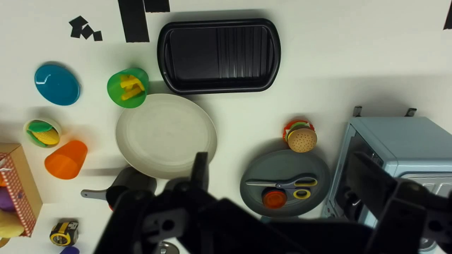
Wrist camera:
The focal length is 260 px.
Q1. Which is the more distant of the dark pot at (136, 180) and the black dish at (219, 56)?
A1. For the dark pot at (136, 180) versus the black dish at (219, 56), the deeper object is the dark pot.

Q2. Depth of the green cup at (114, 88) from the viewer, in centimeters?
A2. From the viewpoint of this photo, the green cup at (114, 88) is 53.3 centimeters away.

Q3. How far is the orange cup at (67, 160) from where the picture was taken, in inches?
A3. The orange cup at (67, 160) has a depth from the camera of 24.1 inches.

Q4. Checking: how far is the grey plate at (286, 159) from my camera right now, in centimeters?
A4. In this image, the depth of the grey plate at (286, 159) is roughly 69.4 centimeters.

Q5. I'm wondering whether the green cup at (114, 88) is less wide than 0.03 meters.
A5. No

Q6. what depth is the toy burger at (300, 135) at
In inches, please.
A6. The distance between the lens and the toy burger at (300, 135) is 23.7 inches.

